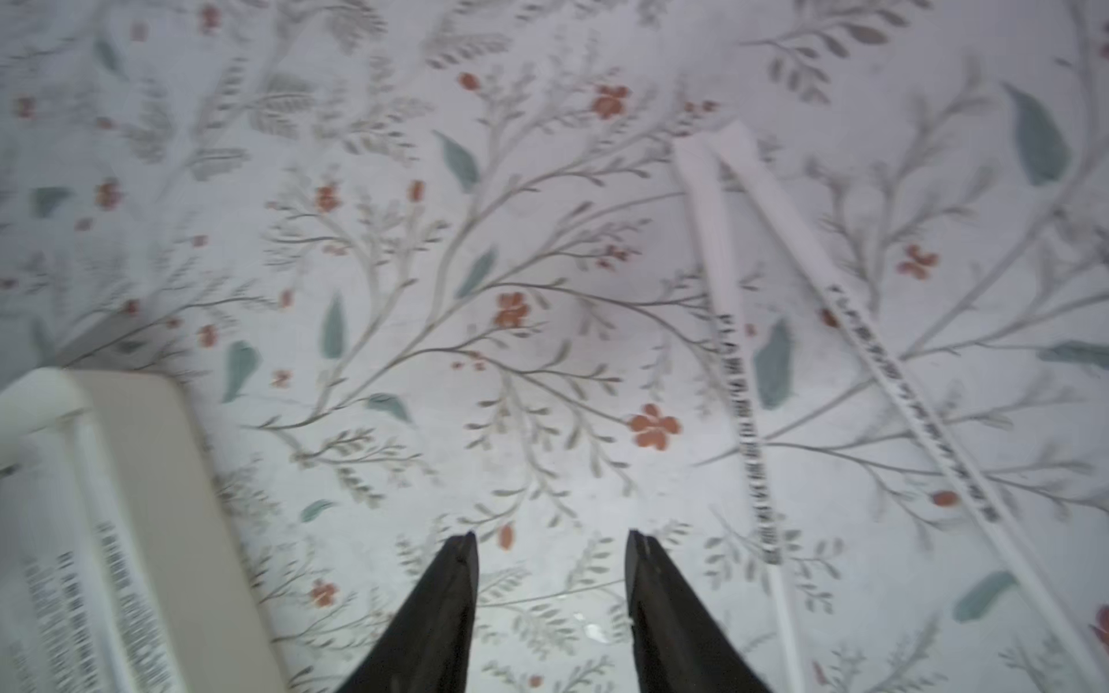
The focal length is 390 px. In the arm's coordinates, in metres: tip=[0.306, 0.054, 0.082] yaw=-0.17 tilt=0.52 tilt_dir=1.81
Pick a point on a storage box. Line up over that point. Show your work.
Storage box: pixel (162, 467)
Going straight down, the gripper lands at: (588, 470)
Error right in the picture ≈ -0.212 m
Error up in the picture ≈ -0.010 m
Picture right, in the arm's axes = (cos(yaw), sin(yaw)) = (cos(-0.17), sin(-0.17)) = (0.986, -0.169)
Picture up, in the arm's axes = (-sin(yaw), cos(yaw)) = (0.169, 0.986)
Move = error right × picture right + error up × picture up = -0.212 × (0.986, -0.169) + (-0.010) × (0.169, 0.986) = (-0.211, 0.026) m
Goal = tip + move = (0.306, 0.054) + (-0.211, 0.026) = (0.095, 0.080) m
Distance to move = √((-0.211)² + 0.026²) = 0.213 m
Lined up before moving (within 0.02 m)? 0.213 ≥ 0.02, so no
